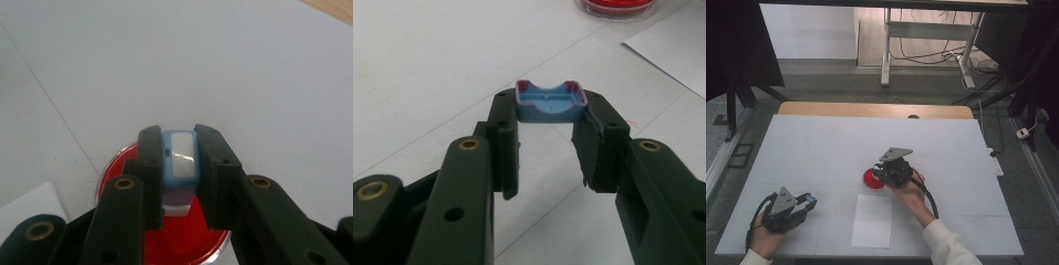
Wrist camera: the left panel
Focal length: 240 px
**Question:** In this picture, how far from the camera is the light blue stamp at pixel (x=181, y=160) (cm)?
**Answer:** 8.9 centimeters

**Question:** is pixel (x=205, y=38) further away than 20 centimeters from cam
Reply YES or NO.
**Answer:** YES

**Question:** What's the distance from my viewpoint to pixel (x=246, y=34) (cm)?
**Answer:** 24.8 centimeters

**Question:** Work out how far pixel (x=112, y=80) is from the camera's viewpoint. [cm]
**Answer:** 20.0 centimeters

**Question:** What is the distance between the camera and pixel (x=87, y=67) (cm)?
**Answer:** 20.5 centimeters

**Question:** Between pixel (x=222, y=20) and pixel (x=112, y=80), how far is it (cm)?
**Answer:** 14.0 centimeters

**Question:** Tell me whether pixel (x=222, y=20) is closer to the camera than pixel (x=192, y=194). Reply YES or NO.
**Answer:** NO

